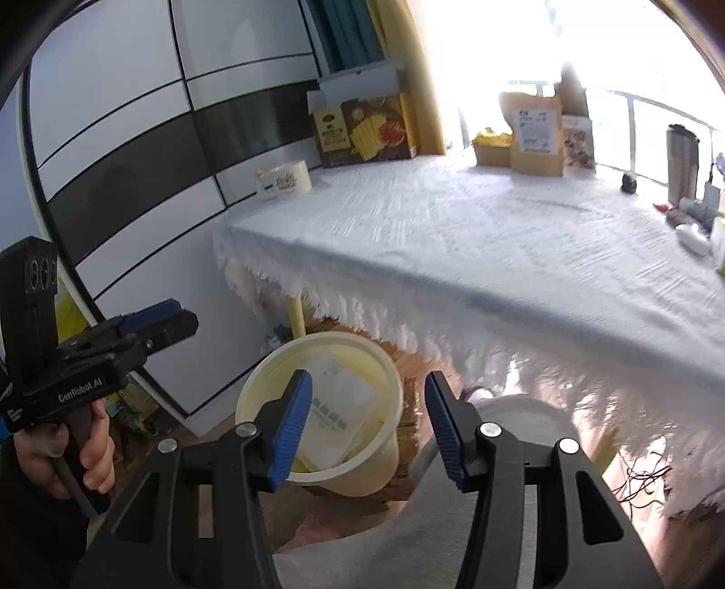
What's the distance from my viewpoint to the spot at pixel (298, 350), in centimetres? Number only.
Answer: 42.4
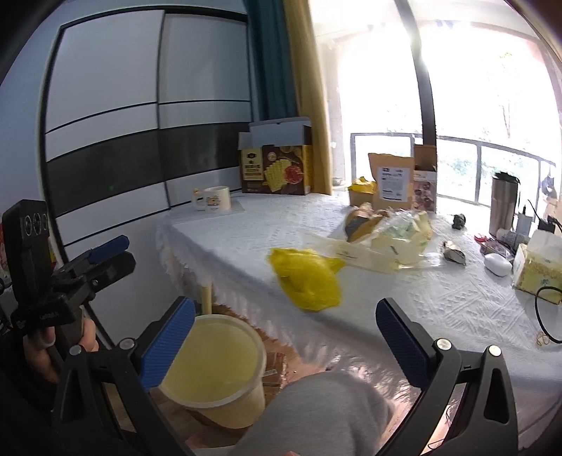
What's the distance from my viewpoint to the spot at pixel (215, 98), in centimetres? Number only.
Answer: 89.9
